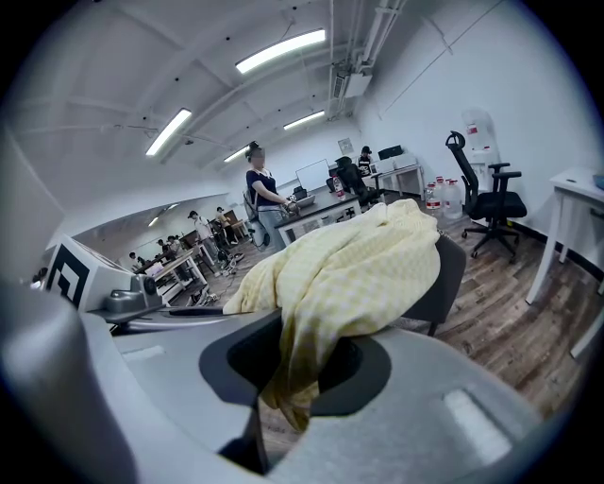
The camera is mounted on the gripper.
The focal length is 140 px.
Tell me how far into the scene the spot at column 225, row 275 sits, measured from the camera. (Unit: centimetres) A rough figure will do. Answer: Approx. 265 centimetres.
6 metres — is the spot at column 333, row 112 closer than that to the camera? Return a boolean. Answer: True
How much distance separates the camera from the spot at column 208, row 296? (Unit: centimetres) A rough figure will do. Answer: Approx. 188 centimetres.
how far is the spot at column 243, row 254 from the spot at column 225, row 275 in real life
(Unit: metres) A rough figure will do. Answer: Approx. 0.80 metres.
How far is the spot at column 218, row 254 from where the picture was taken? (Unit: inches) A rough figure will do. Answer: Approx. 127 inches.
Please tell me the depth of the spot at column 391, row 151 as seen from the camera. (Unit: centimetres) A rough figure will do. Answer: Approx. 245 centimetres.
